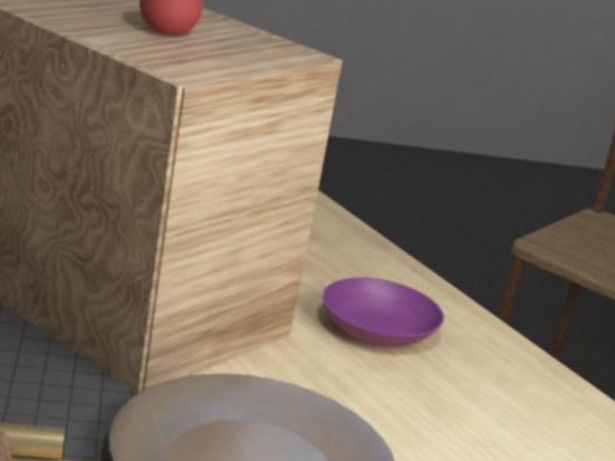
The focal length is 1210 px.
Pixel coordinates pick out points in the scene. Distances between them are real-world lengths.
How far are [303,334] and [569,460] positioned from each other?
1.052ft

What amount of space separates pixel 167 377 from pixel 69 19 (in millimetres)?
370

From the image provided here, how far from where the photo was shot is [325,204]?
67.69 inches

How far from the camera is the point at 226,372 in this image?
4.084 feet

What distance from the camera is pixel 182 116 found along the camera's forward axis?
1065mm

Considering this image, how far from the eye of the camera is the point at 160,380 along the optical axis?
3.895 ft

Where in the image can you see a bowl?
(382, 311)

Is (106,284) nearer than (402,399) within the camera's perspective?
Yes

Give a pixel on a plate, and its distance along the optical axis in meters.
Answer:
(250, 449), 1.112 meters

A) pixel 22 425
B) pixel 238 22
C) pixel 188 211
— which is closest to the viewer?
pixel 22 425

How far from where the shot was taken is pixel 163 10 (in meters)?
1.172

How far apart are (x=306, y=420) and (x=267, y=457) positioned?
0.072 metres

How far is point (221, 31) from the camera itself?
1.253 meters

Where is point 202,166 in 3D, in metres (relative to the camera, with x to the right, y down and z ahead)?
(-0.097, -0.059, 1.113)

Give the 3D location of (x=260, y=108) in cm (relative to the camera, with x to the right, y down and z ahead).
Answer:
(-4.4, -11.5, 114.7)

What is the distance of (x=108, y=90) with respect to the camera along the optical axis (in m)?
1.111

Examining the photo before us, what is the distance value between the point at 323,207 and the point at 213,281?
536 mm

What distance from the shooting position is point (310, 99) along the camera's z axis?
120.4cm

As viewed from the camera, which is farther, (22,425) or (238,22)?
(238,22)
